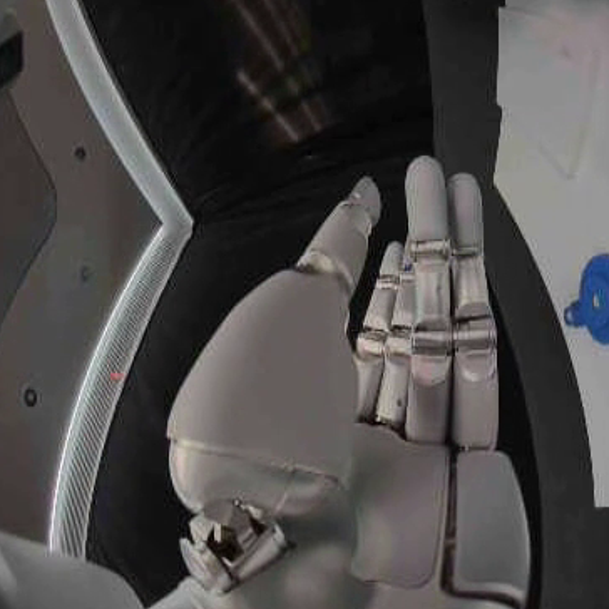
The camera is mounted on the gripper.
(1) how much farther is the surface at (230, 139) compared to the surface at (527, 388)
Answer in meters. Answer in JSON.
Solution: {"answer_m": 1.04}
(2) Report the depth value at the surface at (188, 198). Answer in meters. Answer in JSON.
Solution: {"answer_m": 1.74}
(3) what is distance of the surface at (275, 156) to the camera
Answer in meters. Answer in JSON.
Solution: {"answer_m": 1.29}
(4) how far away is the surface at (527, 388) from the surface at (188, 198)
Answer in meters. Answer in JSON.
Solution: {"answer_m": 2.18}
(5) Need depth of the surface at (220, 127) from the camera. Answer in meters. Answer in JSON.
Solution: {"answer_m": 1.23}
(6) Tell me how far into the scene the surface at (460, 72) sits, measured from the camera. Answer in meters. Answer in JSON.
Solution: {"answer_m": 0.27}
